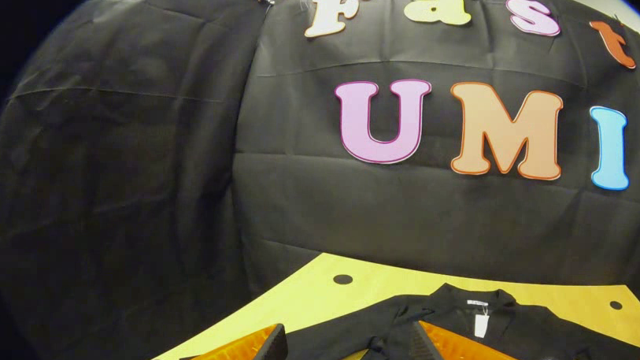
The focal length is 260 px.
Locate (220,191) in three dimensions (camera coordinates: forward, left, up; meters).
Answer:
(0.868, 0.367, -0.038)

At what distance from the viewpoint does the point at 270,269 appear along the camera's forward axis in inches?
37.45

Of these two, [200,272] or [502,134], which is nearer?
[502,134]

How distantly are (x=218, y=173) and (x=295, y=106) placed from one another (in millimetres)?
388

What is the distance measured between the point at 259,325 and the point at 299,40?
3.557 feet

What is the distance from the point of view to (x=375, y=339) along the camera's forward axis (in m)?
0.34

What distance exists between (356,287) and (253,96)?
87.3 cm

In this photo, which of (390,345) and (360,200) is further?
(360,200)

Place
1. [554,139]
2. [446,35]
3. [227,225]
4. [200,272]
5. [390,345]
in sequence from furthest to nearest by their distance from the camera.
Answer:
1. [227,225]
2. [200,272]
3. [446,35]
4. [554,139]
5. [390,345]

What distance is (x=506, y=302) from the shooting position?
366 mm

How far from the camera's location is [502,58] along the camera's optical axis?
1.645 ft

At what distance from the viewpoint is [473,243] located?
1.936 ft

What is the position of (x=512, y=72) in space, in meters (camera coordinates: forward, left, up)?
(0.491, -0.523, 0.376)

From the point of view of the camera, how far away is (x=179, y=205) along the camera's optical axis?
682 millimetres

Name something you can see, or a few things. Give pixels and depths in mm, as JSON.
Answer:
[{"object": "black cloth wall", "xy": [163, 157], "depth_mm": 625}]

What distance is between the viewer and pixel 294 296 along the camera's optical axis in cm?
50.5

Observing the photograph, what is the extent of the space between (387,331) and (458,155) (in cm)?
52.8

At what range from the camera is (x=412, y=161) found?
0.67 meters
